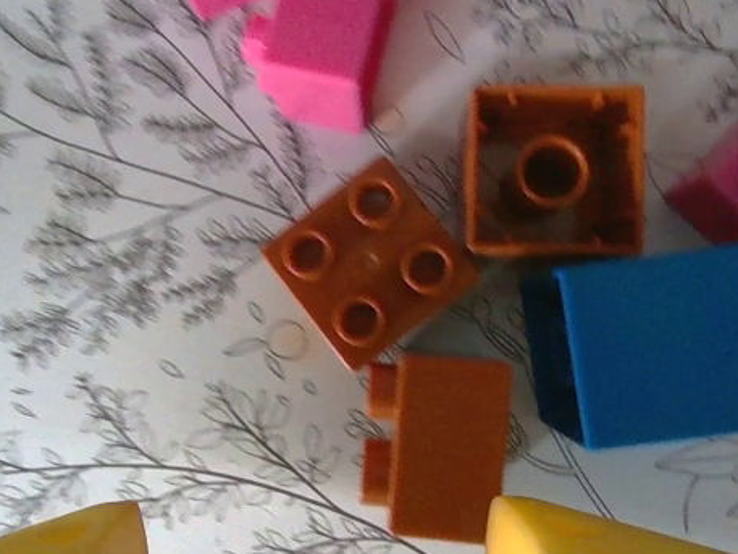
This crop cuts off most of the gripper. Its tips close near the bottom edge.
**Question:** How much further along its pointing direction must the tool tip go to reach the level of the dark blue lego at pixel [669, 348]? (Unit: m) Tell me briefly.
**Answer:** Estimated 0.022 m.

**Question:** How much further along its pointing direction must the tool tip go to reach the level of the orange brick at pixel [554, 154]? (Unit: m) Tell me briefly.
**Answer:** Estimated 0.050 m.

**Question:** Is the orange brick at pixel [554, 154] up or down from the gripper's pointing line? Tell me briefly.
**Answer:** Move the gripper up.

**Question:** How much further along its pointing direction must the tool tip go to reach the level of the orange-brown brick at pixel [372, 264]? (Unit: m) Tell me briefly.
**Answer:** Estimated 0.043 m.

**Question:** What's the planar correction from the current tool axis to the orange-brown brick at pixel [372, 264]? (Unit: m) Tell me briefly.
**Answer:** You'd move 0.011 m to the right and 0.025 m up.

